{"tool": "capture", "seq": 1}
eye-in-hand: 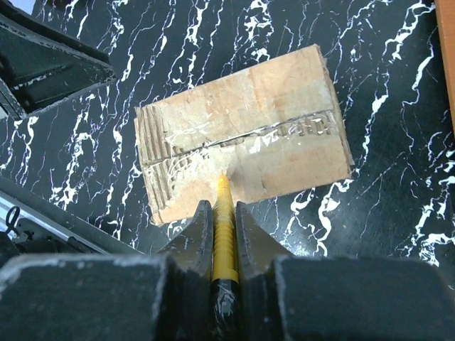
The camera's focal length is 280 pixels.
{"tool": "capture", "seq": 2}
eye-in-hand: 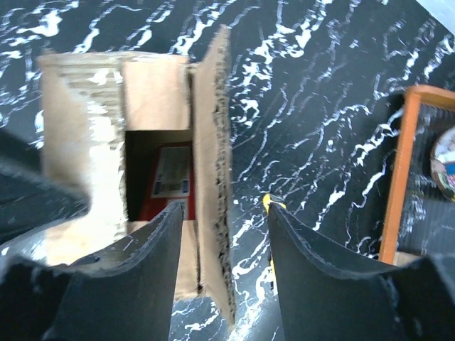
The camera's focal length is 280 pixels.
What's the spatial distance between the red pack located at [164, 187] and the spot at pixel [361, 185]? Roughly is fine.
31 cm.
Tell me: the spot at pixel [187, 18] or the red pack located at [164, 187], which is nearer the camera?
The red pack located at [164, 187].
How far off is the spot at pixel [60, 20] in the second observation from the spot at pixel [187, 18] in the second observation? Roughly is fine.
18 cm.
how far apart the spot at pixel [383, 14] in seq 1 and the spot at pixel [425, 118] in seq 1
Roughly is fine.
16 cm.
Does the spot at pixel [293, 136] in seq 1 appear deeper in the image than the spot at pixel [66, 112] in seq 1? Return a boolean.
False
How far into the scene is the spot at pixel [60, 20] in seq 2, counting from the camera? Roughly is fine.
39 cm.
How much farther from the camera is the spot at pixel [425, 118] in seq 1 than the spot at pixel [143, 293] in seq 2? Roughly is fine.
30 cm.
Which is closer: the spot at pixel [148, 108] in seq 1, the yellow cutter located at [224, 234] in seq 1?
The yellow cutter located at [224, 234] in seq 1.
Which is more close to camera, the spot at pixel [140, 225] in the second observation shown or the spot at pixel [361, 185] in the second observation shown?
The spot at pixel [140, 225] in the second observation shown.
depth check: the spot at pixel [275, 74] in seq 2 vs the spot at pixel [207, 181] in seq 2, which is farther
The spot at pixel [275, 74] in seq 2.
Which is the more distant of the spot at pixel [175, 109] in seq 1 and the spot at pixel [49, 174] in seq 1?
The spot at pixel [49, 174] in seq 1.
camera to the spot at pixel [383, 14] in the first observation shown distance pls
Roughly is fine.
39 cm.
